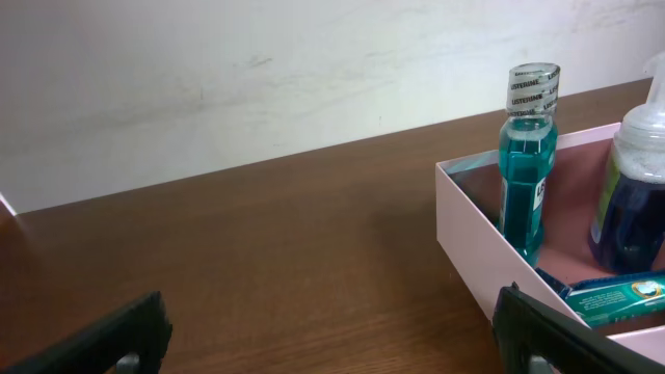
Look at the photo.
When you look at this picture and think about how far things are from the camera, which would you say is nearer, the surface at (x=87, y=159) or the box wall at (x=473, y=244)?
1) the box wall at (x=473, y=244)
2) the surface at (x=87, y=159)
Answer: 1
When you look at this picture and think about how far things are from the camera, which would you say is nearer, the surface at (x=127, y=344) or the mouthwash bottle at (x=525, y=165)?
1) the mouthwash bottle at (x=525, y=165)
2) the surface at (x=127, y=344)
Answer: 2
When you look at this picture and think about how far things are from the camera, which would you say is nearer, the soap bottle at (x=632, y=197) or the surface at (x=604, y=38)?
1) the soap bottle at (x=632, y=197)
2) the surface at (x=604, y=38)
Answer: 1
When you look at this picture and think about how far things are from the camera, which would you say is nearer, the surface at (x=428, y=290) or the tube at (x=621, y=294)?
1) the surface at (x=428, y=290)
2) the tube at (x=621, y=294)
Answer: 2
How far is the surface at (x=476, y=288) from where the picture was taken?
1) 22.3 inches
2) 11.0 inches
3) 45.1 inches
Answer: 2
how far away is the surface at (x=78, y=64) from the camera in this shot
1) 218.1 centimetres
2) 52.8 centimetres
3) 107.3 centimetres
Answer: 2
